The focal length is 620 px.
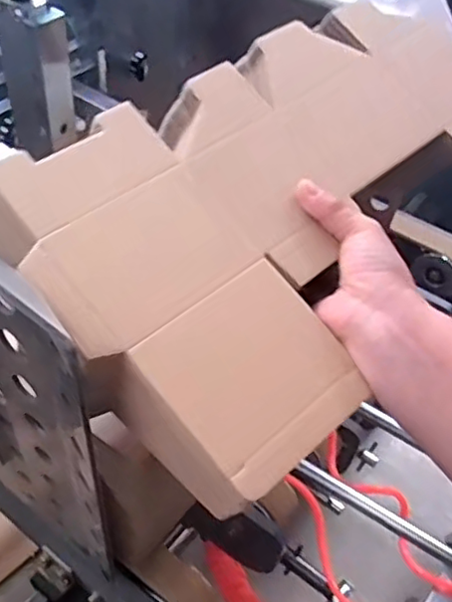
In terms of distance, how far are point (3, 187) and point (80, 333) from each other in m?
0.100

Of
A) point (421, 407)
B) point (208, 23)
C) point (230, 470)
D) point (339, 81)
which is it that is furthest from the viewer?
point (208, 23)

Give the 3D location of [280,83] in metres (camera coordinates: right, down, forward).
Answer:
(0.037, -0.156, 0.467)

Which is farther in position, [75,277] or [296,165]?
[296,165]

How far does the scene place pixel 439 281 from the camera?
3.163ft

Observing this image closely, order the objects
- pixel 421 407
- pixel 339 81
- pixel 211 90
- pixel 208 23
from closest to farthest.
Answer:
pixel 421 407, pixel 211 90, pixel 339 81, pixel 208 23

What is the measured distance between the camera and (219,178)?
416 mm

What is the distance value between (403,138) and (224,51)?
0.888 ft

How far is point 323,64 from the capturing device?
49.5 centimetres

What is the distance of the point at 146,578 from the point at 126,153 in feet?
1.391

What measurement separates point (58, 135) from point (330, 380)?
0.330m

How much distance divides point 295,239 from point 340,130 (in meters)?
0.108

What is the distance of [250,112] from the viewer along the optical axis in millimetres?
446

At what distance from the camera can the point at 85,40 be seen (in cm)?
86.0

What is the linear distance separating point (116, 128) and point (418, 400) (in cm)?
25.4

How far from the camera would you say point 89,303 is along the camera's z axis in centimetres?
34.7

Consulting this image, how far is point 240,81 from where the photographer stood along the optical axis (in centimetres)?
46.1

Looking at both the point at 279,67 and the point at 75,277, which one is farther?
the point at 279,67

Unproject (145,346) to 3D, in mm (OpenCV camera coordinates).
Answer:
(-46, 27, 349)

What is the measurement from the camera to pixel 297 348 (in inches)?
15.25

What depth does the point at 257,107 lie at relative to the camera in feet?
1.475

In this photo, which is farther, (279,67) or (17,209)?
(279,67)

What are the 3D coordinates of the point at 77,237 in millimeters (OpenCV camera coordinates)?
(-89, -37, 367)
